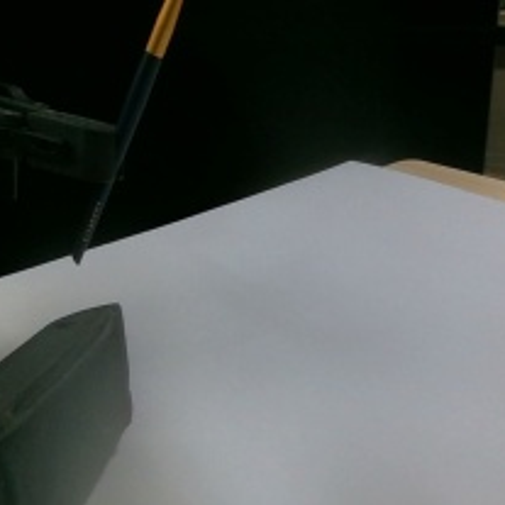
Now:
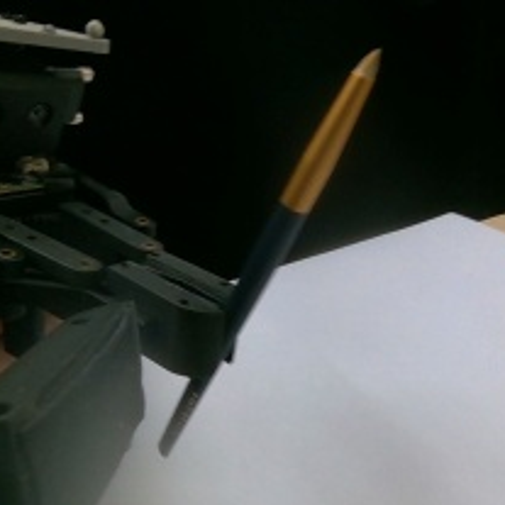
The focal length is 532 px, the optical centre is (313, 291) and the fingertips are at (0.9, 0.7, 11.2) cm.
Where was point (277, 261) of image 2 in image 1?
[144, 101]
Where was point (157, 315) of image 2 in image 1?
[68, 138]
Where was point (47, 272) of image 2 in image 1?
out of view
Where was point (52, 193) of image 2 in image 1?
out of view
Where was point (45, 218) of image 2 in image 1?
out of view
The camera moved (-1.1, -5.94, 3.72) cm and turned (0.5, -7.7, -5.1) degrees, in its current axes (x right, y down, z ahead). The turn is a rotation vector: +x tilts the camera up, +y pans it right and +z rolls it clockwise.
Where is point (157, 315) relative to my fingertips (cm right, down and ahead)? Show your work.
Match in image 1: (68, 138)
Lens distortion: small
Corrected for the turn = (68, 138) rotated by (-0.5, 7.7, 5.1) degrees = (164, 133)
Parallax in y = 133 - 315 = -182 px
Pixels from centre = 133 - 291 = -158 px
Depth = (focal length * move down - pixels from centre * move ahead) / parallax = (532 * (-5.94) - (-158) * 3.72) / (-182) = (-3160.08 - (-587.76)) / (-182) = -2572.32 / (-182) = 14.1 cm
Right of the camera = (x - centre x) * depth / focal length = (157 - 313) * 14.1 / 532 = -4.1 cm
Down from the camera = (y - centre y) * depth / focal length = (315 - 291) * 14.1 / 532 = 0.6 cm
From the fingertips = (right, down, depth) - fingertips = (-4.1, 0.6, 14.1) - (0.9, 0.7, 11.2) = (-5.0, -0.1, 2.9) cm
If I closed now, would that point be between the fingertips? no
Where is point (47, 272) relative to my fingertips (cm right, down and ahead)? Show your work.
Match in image 1: out of view, so can't triangulate
Depth ≈ 15.7 cm
Right of the camera = (x - centre x) * depth / focal length = (47 - 313) * 15.7 / 532 = -7.8 cm
Down from the camera = (y - centre y) * depth / focal length = (272 - 291) * 15.7 / 532 = -0.6 cm
From the fingertips = (right, down, depth) - fingertips = (-7.8, -0.6, 15.7) - (0.9, 0.7, 11.2) = (-8.7, -1.3, 4.5) cm
If I closed now, would that point be between the fingertips? no
